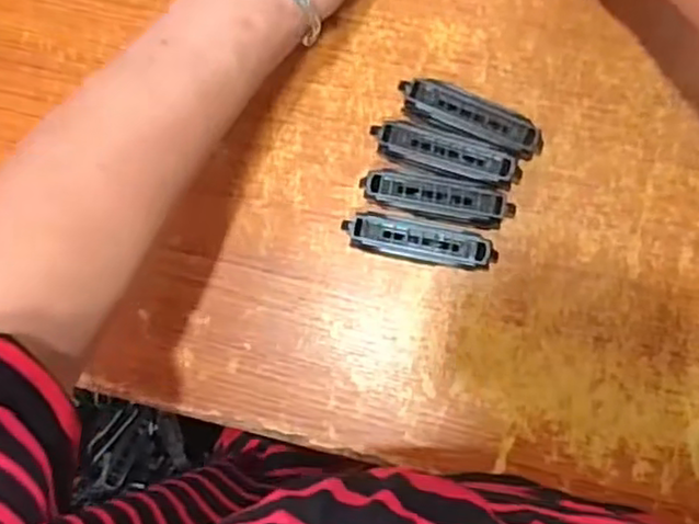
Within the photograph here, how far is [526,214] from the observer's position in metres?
0.407

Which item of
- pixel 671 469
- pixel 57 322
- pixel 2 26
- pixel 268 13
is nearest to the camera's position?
pixel 57 322

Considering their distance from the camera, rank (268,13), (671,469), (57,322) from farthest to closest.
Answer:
(671,469) > (268,13) > (57,322)

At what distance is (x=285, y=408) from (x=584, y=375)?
16.5cm

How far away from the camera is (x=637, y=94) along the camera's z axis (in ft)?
1.335

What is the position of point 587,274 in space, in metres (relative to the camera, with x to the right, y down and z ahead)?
(0.132, 0.007, 0.401)

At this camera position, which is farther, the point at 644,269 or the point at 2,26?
the point at 2,26

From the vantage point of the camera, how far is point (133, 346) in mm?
418

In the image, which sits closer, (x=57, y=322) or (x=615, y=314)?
(x=57, y=322)

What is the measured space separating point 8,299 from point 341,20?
0.831ft

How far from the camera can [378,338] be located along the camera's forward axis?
1.342 ft

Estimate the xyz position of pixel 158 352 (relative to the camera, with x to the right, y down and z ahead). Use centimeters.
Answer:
(-11.1, 5.3, 42.3)

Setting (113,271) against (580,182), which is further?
(580,182)

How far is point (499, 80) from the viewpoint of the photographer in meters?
0.415

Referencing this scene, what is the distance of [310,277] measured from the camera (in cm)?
41.6

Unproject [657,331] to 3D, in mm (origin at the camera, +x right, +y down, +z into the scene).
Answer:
(167, 38, 394)

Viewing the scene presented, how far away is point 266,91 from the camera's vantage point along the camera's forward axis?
430 mm

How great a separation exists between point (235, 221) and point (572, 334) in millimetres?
200

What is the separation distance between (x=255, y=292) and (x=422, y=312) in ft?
0.315

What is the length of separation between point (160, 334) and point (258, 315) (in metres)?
0.059

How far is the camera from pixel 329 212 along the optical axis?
41.7 centimetres

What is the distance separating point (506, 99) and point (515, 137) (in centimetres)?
3.5

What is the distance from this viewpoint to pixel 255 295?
0.418 m
